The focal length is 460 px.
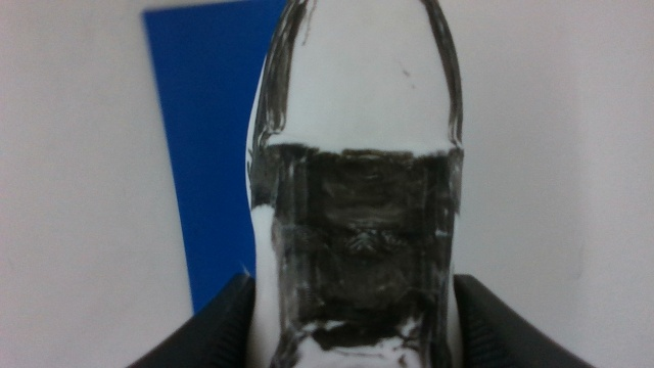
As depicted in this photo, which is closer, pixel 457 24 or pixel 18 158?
pixel 18 158

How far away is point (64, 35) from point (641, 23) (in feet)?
0.803

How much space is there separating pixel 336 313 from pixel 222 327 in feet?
0.075

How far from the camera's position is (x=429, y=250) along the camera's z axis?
0.635 ft

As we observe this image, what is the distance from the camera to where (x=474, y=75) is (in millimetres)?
211

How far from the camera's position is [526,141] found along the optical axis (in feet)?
0.715

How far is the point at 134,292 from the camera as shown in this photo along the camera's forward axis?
192mm

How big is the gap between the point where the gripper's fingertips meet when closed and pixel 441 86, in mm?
95

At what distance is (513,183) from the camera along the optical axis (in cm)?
22.1

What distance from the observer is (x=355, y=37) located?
10.1 cm

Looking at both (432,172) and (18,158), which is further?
(18,158)

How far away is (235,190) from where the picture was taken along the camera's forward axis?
192 millimetres

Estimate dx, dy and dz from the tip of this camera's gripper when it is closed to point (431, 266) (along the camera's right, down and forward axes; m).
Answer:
(0.037, 0.003, 0.073)

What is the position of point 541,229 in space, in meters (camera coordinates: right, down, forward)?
(0.104, 0.023, 0.225)

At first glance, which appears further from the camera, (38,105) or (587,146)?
(587,146)

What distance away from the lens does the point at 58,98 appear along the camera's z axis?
177 millimetres

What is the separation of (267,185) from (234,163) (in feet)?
0.302

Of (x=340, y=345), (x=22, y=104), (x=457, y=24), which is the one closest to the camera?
(x=340, y=345)

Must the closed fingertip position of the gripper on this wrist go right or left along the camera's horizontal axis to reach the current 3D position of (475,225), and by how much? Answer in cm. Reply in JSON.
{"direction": "right", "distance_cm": 6.5}

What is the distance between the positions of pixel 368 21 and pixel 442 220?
0.362 feet

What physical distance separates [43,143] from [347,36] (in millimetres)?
139

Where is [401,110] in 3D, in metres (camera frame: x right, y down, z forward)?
(0.016, -0.016, 0.100)

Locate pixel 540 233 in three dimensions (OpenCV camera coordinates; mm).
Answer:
(103, 25, 226)

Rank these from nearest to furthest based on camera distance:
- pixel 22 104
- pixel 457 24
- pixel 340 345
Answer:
pixel 340 345 < pixel 22 104 < pixel 457 24

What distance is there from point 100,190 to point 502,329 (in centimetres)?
15.8

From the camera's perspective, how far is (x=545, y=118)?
8.51 inches

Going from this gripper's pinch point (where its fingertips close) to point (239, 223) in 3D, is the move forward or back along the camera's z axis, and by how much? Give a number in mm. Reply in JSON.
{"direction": "forward", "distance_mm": 75}
